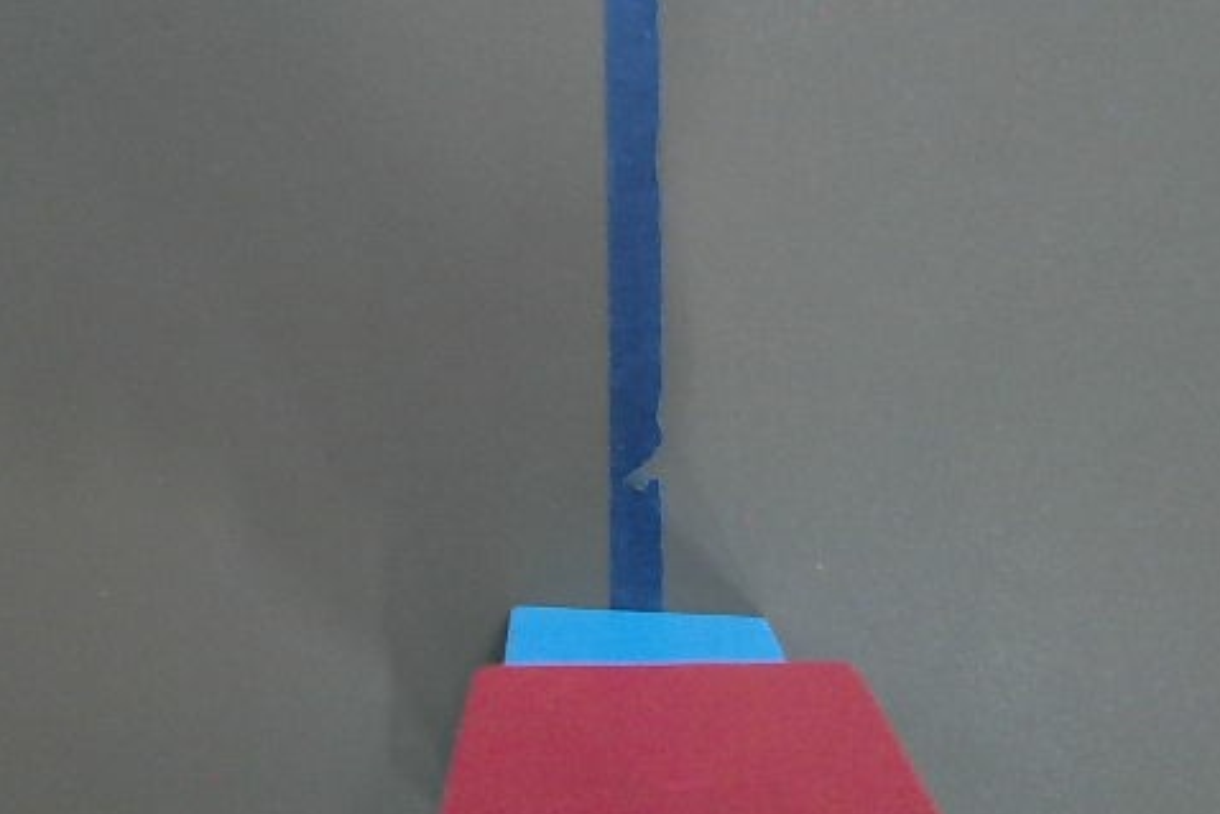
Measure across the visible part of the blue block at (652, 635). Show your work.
Physical span ≈ 4.9 cm
Endpoints: (506, 635), (777, 635)
Span in the image = 777 - 506 = 271 px
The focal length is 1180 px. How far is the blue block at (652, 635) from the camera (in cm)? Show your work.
Distance from the camera = focal length * physical span / span in the image = 1180 * 4.9 / 271 = 21.3 cm
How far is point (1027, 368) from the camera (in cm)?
21.9
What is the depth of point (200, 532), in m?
0.219
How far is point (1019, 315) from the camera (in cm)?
21.8
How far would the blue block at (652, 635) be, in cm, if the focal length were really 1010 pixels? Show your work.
Distance from the camera = focal length * physical span / span in the image = 1010 * 4.9 / 271 = 18.3 cm
